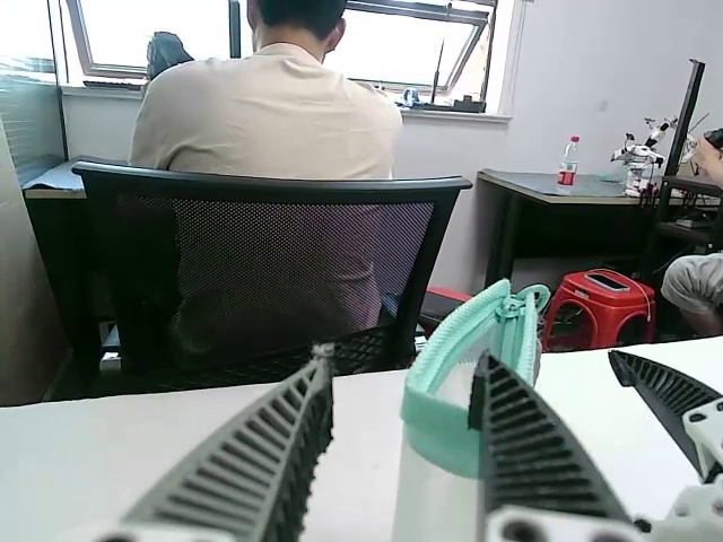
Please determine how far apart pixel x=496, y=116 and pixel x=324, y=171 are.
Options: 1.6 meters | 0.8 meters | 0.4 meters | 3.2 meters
1.6 meters

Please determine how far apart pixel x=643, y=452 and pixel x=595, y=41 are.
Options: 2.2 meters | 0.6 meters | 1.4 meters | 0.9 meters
2.2 meters

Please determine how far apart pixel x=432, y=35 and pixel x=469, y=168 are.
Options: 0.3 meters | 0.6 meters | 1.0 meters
0.6 meters

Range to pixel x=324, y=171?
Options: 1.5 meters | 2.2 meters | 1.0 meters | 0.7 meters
0.7 meters

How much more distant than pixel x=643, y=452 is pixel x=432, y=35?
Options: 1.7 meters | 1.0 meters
1.7 meters

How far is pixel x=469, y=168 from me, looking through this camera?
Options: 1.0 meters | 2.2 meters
2.2 meters

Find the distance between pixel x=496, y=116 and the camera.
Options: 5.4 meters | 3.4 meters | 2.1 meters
2.1 meters

